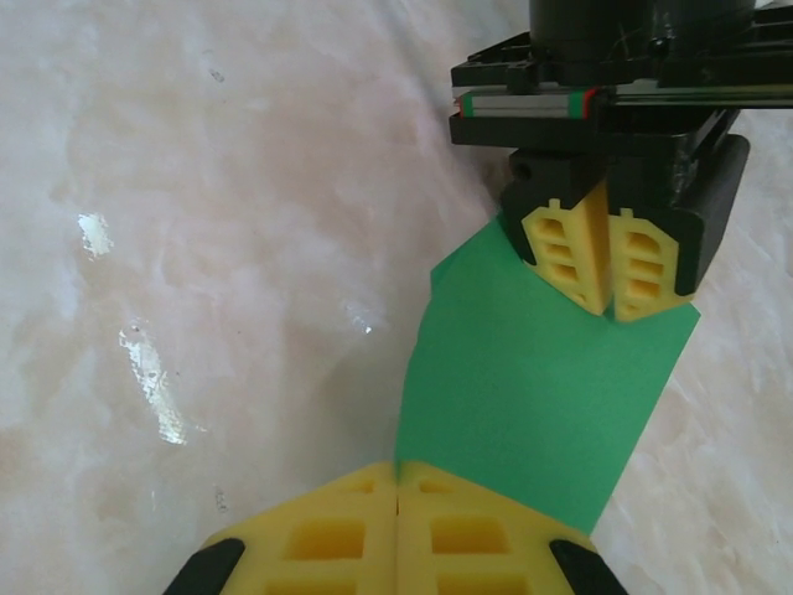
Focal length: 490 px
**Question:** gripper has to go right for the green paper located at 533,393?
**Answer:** yes

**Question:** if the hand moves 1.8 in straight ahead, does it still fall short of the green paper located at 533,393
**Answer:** yes

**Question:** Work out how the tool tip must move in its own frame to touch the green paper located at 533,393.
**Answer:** 1.8 in right / 1.0 in down / 2.6 in forward

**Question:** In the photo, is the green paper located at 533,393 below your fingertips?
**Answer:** no

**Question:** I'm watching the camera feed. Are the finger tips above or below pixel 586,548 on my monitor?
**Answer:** above

